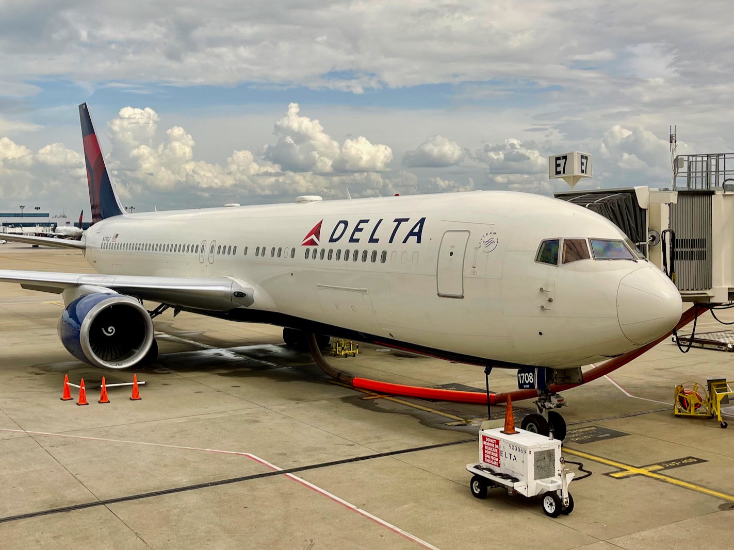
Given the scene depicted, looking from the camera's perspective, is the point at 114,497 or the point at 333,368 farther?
the point at 333,368

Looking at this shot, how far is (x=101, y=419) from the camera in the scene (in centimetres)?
1278

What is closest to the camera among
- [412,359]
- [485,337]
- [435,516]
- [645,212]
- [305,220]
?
[435,516]

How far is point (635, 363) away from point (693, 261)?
19.9 ft

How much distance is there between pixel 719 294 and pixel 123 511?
10.8 m

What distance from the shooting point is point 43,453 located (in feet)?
34.9

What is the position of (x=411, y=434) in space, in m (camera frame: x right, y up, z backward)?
(0.73, -2.61, -11.81)

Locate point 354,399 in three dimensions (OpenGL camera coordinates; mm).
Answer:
(-260, -2500, -14451)

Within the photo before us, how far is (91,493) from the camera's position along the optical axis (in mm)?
8932

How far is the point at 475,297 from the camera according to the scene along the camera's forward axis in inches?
430

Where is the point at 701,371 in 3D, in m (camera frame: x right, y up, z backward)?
(8.06, -2.32, -17.58)

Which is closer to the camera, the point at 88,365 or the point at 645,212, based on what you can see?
the point at 645,212

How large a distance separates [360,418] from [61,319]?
24.8ft

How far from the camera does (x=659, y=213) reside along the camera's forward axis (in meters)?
12.8

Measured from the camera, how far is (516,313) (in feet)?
34.2

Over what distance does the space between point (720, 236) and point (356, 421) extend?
299 inches

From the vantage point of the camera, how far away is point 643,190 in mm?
12958

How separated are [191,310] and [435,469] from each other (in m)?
11.0

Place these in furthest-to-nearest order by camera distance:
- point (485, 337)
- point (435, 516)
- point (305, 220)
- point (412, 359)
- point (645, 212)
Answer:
point (412, 359), point (305, 220), point (645, 212), point (485, 337), point (435, 516)

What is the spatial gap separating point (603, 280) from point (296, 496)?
16.2ft

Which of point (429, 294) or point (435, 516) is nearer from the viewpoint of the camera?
point (435, 516)

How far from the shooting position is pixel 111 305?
15550 mm

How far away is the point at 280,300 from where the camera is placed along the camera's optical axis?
1581 cm
